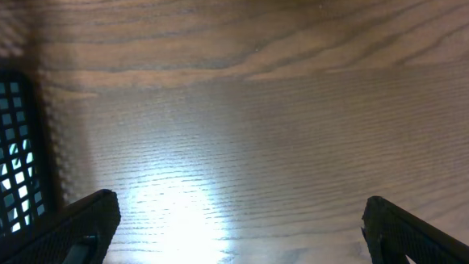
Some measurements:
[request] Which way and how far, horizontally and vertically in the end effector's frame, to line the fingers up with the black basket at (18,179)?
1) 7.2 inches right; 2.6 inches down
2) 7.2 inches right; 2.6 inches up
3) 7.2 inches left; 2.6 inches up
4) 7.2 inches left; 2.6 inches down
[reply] 4)
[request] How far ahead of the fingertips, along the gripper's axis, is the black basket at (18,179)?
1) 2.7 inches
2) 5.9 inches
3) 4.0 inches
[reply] 3)
